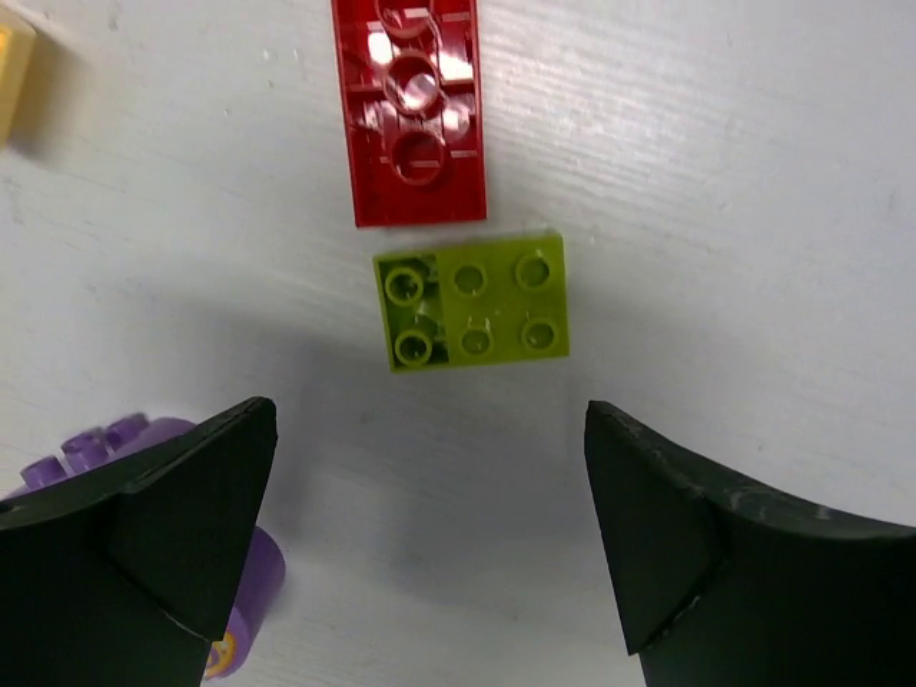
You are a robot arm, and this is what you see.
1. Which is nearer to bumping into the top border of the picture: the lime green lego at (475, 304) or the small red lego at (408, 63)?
the small red lego
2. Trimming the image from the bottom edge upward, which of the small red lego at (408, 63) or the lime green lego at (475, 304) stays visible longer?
the small red lego
